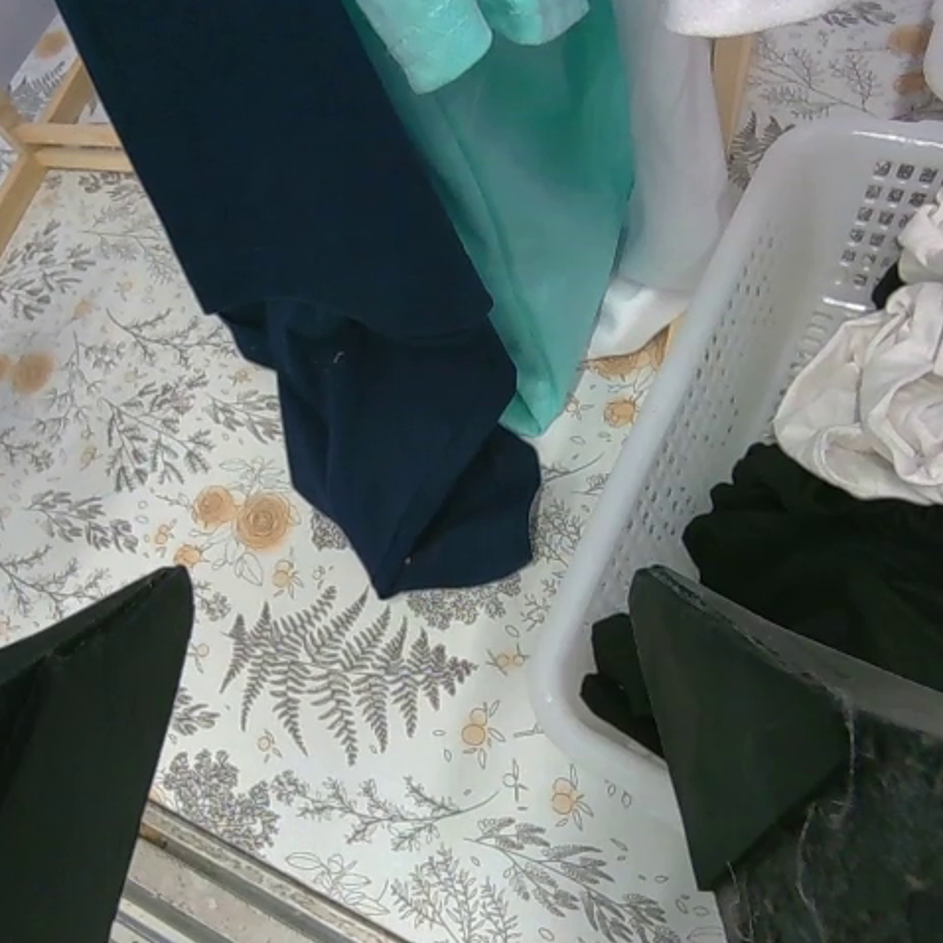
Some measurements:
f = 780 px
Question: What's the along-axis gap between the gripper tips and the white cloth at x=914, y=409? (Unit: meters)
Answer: ~0.161 metres

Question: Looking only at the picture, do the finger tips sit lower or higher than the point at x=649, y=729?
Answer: higher

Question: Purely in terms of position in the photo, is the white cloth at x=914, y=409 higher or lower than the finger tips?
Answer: higher

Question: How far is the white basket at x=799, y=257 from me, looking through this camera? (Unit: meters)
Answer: ~0.432 metres

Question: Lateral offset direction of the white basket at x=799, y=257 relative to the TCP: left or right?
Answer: right

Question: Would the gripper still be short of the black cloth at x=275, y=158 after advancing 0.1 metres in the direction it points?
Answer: yes

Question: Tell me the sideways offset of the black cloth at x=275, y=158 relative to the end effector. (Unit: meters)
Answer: left by 0.047 metres

